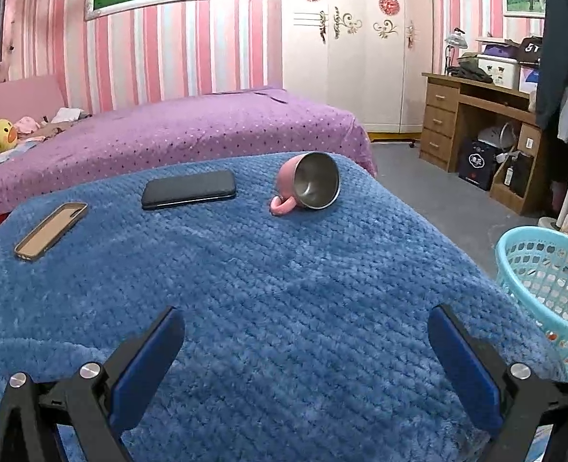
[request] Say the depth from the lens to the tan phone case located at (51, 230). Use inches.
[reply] 14.7
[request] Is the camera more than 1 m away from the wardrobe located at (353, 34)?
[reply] yes
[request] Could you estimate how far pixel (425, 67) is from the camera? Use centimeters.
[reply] 244.3
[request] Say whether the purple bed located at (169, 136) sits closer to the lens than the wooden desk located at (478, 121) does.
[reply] yes
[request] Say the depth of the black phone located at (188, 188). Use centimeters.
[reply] 45.4
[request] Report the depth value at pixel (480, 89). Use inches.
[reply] 62.4
